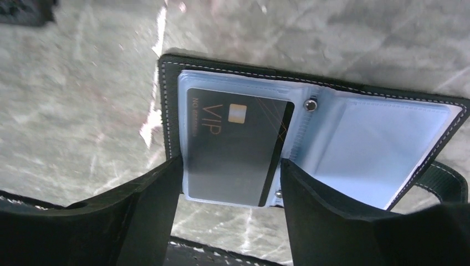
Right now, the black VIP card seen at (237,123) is 3 centimeters from the gripper tips.
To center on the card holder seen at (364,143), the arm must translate right.
